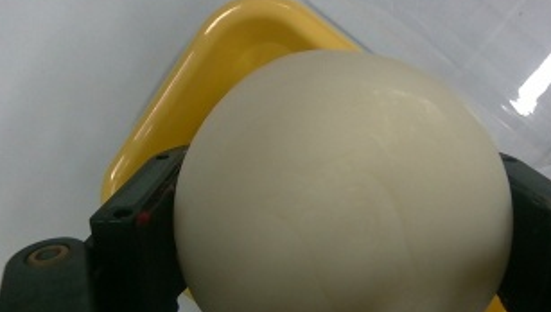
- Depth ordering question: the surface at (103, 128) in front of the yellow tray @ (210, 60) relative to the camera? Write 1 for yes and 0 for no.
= 0
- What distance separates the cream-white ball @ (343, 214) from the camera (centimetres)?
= 6.7
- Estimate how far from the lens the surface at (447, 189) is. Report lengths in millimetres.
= 68
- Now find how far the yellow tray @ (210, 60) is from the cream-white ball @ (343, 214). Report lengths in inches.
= 2.8
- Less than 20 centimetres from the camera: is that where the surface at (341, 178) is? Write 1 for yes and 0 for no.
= 1
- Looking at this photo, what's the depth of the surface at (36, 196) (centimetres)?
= 17.1
